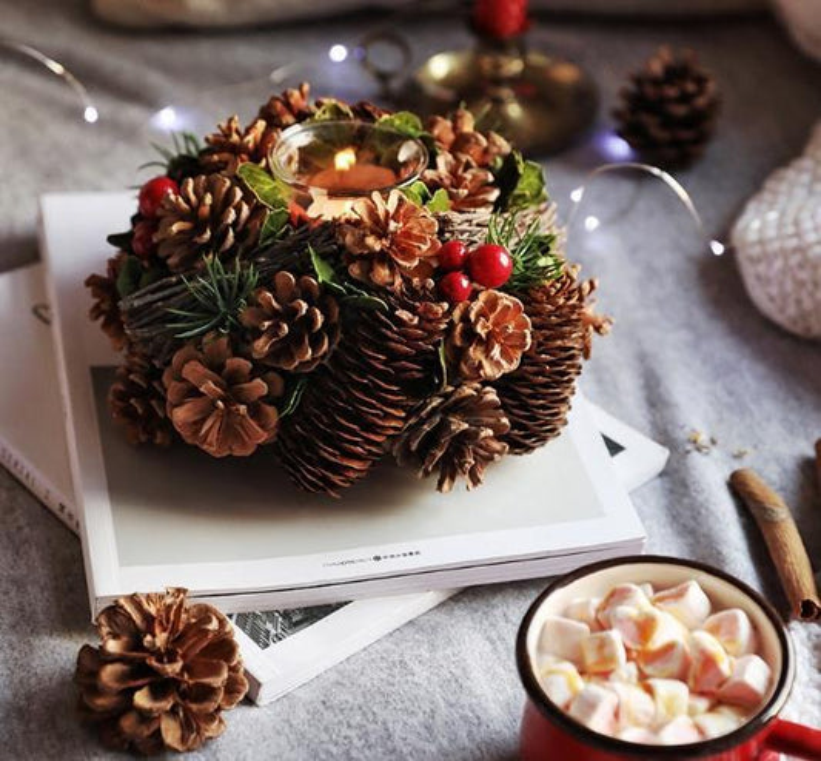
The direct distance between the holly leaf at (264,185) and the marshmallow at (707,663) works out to 236 mm.
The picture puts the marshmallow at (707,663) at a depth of 664 mm.
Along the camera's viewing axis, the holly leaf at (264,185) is 762 mm out.
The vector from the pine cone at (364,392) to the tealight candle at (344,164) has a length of 100 mm.
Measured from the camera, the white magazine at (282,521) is 763 mm away.
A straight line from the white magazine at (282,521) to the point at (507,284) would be 117 mm long.
